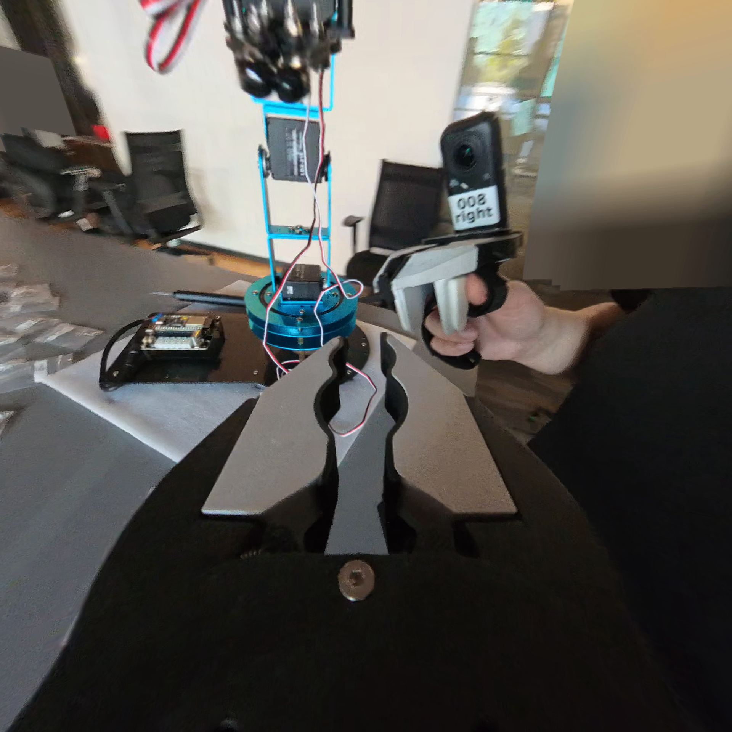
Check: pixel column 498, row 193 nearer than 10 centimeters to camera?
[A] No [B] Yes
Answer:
A
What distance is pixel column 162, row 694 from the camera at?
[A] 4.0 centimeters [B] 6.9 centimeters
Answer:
A
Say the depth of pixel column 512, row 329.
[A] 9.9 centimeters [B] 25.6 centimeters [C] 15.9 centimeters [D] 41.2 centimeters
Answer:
B
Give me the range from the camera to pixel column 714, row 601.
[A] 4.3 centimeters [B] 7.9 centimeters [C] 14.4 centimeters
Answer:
C
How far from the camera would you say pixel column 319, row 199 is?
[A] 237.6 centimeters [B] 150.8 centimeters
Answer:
A
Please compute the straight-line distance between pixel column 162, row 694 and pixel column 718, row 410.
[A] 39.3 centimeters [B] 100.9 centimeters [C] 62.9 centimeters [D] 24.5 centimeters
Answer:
D
